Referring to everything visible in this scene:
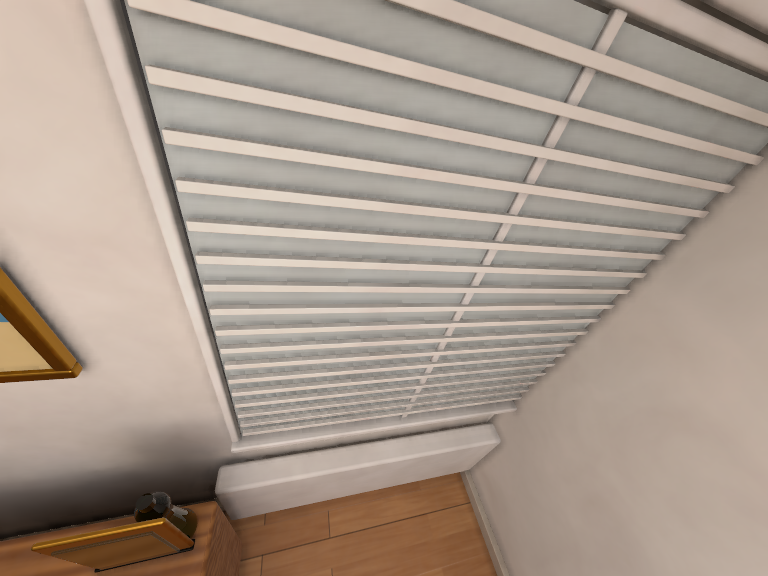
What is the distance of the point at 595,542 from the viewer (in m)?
1.17

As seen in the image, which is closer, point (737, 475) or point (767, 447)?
point (767, 447)

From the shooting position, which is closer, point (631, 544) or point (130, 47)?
point (130, 47)

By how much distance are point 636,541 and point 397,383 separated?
1.03 meters

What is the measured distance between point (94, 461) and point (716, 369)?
2209 mm

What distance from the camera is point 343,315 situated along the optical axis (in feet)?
2.75

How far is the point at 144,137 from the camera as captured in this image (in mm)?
442

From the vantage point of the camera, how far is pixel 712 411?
847 millimetres

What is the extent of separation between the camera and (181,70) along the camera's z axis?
0.41m

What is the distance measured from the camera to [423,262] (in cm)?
75.3

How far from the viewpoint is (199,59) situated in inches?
16.13

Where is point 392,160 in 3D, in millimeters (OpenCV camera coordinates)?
(17, -258, 567)

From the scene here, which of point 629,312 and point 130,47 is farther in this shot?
point 629,312

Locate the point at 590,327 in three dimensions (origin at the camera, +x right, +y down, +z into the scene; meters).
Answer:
(0.886, 0.169, 1.201)

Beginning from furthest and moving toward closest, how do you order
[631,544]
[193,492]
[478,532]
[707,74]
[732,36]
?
[478,532], [193,492], [631,544], [707,74], [732,36]

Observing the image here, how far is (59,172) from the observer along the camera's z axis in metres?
0.48

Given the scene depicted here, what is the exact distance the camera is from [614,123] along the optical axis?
0.60m

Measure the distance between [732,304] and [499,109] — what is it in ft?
3.01

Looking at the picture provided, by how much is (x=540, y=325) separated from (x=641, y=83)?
2.649ft

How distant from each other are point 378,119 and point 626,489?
152.4 cm

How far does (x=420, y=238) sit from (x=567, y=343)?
98.8 centimetres

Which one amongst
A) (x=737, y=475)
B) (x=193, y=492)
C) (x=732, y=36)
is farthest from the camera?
(x=193, y=492)

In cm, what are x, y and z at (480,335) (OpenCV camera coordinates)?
(36.2, 17.8, 105.1)
